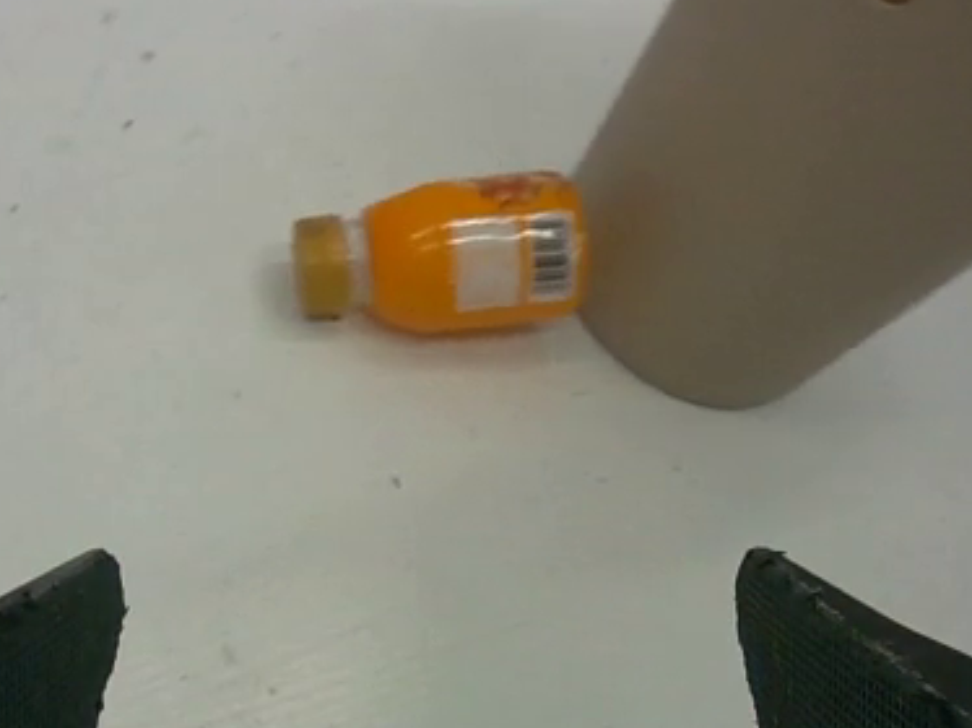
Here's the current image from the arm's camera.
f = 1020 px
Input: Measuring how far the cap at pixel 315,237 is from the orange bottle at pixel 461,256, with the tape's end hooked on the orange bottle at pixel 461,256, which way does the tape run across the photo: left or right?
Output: left
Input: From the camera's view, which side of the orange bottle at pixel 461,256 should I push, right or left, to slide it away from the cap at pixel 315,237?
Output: left
